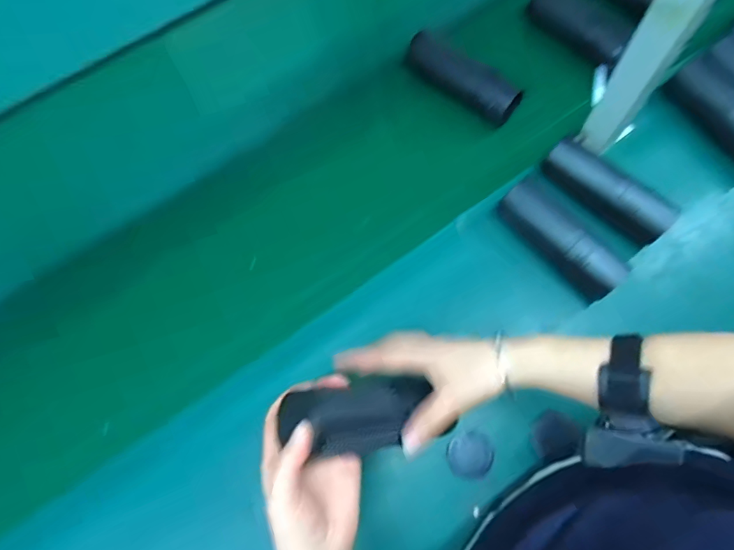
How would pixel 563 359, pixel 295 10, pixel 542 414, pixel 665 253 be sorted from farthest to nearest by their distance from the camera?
pixel 295 10, pixel 665 253, pixel 542 414, pixel 563 359

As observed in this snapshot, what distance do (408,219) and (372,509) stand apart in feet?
2.15

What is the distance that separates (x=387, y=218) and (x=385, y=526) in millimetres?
675

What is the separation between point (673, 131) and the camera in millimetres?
614

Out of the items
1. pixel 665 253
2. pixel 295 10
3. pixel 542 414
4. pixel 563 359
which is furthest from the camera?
pixel 295 10

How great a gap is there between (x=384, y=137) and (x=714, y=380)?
85.1 cm

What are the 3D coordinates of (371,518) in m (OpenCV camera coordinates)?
(0.006, 0.257, 0.498)

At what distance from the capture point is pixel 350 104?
3.468 feet

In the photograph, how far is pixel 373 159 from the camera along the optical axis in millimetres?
1042

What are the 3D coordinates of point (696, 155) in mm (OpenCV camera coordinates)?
(453, -164, 604)

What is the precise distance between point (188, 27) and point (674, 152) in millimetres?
906

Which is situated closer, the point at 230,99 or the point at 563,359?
the point at 563,359

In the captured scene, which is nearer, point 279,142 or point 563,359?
point 563,359

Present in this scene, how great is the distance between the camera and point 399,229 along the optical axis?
40.89 inches

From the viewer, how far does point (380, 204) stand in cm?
104.7

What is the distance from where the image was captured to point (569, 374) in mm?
353

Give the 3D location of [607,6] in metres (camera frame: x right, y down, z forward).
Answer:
(0.362, -0.405, 0.675)

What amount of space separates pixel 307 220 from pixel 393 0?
488 mm

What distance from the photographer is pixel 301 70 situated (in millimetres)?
1030

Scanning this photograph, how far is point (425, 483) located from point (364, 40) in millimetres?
883

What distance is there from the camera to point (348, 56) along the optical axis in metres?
1.02

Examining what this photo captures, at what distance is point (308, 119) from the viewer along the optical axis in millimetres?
1059

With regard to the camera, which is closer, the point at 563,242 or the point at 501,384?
the point at 501,384
